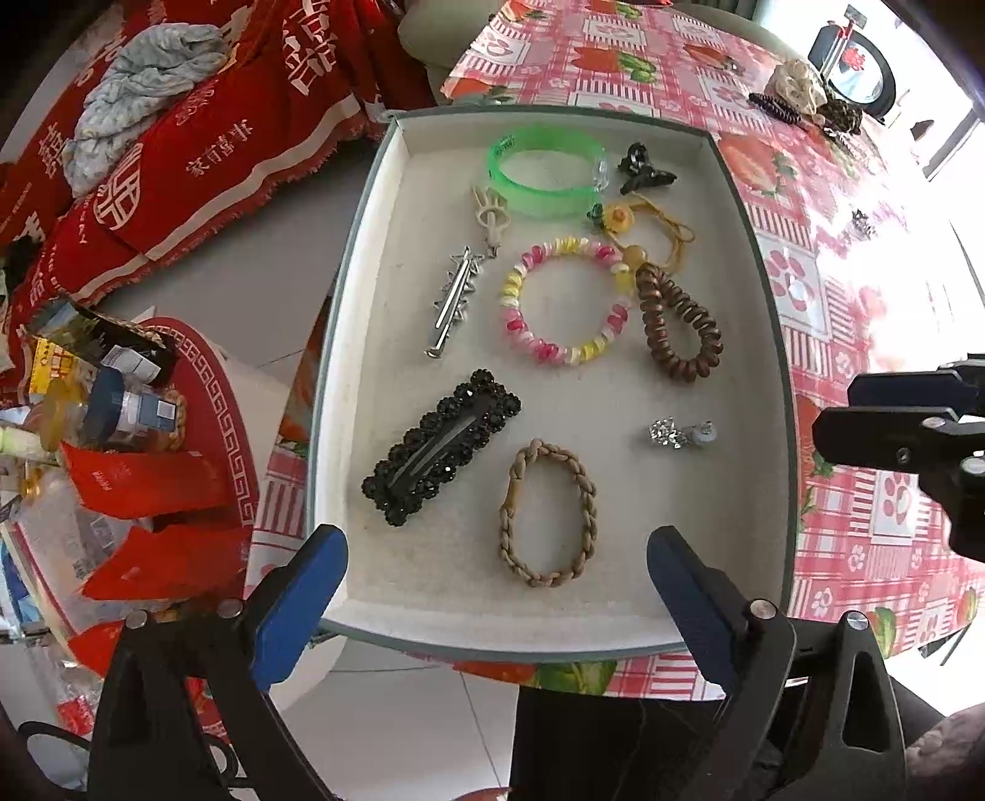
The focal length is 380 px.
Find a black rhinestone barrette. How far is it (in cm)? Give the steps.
Location: (425, 460)
Opposite edges: (377, 507), (500, 384)
Apparent span = √((500 − 377)² + (507 − 384)²) = 174 px
Real span ≈ 7.9 cm
Depth = focal length × real span / apparent span = 380 × 7.9 / 174 = 17.3 cm
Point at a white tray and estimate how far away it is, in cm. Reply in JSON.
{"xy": [429, 585], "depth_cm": 16.0}
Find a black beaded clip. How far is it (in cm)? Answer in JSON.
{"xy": [638, 165], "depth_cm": 18.0}
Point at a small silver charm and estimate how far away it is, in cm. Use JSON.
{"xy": [665, 435], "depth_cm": 16.3}
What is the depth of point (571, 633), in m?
0.143
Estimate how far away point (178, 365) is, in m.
0.428
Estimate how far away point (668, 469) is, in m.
0.162
